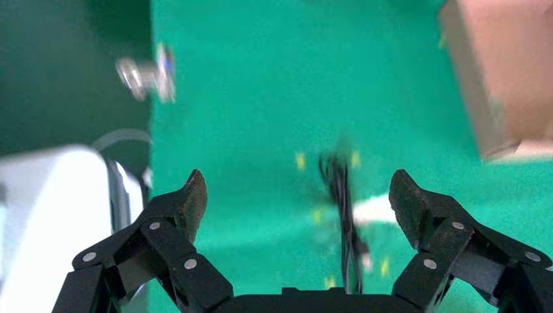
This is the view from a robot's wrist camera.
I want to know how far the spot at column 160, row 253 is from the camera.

around 8.6 centimeters

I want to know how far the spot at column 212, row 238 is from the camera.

around 30.7 centimeters

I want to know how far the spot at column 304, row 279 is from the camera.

around 29.8 centimeters

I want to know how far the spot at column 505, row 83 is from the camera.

around 39.1 centimeters

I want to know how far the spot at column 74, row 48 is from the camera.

around 37.8 centimeters

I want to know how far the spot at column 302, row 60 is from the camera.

around 38.4 centimeters

